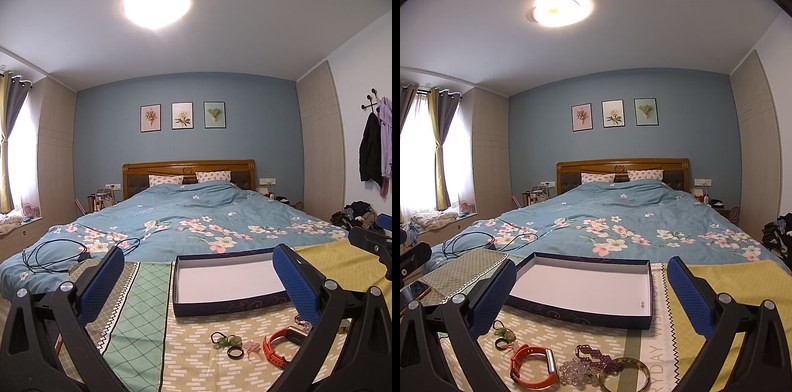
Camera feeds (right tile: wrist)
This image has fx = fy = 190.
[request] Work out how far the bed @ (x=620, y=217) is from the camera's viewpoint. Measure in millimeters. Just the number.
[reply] 1102
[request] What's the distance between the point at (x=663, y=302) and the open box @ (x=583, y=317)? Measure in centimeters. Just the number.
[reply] 15.2
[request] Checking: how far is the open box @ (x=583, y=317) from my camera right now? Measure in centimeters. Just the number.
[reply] 24.1
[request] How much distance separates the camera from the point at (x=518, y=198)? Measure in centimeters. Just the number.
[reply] 295.5
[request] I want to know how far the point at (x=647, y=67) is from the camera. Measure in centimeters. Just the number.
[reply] 213.8
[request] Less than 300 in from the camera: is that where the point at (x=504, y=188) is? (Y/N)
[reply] Y
